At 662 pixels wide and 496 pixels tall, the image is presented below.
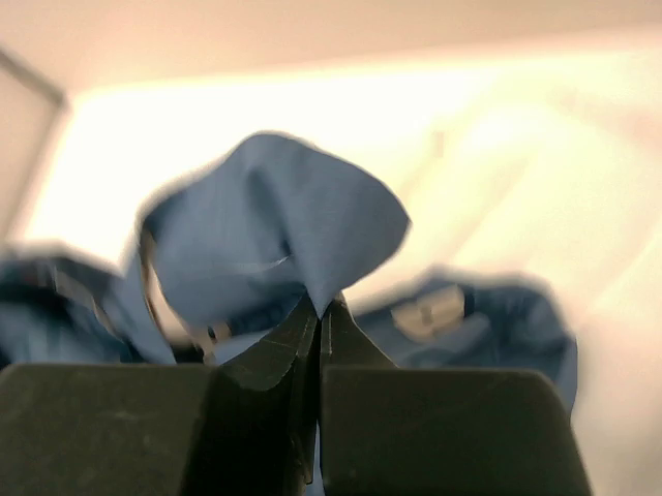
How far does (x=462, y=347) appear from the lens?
34.0cm

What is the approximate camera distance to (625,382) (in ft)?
1.095

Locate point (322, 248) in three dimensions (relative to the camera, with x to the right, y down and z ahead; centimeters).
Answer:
(-0.6, 0.1, 12.5)

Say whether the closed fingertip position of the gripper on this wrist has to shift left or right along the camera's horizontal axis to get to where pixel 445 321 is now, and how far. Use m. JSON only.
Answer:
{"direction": "right", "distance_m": 0.099}

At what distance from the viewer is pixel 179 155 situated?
2.290 ft

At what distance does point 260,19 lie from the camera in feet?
1.923

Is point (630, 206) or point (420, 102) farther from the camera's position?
point (420, 102)

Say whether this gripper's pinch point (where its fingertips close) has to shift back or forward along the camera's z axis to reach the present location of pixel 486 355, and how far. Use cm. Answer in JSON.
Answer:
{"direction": "forward", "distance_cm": 19.3}

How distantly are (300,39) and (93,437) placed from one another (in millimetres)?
670

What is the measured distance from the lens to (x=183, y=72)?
717 mm

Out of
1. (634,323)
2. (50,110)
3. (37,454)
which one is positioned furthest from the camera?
(50,110)

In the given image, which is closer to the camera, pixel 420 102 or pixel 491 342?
pixel 491 342

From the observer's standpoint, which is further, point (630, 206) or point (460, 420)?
point (630, 206)

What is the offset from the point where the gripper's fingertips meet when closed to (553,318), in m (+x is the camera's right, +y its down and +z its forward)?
(0.186, 0.043, 0.191)

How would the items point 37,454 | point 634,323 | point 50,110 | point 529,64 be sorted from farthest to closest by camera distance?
point 50,110 > point 529,64 > point 634,323 > point 37,454

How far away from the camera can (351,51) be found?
624 millimetres

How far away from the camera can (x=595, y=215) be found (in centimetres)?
38.8

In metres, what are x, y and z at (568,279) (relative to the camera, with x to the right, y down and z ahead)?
(0.211, 0.032, 0.373)

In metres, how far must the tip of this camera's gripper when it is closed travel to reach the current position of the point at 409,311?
0.241

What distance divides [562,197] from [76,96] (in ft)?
3.004

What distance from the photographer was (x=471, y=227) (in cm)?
42.0

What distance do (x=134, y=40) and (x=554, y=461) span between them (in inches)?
31.50

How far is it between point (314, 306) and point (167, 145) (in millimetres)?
696

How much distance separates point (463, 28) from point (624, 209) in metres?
0.334

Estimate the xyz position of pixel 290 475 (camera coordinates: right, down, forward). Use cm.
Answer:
(-0.9, 4.0, 6.9)

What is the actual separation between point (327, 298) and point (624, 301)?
0.349 metres

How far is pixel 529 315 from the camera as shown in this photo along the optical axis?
0.343 metres
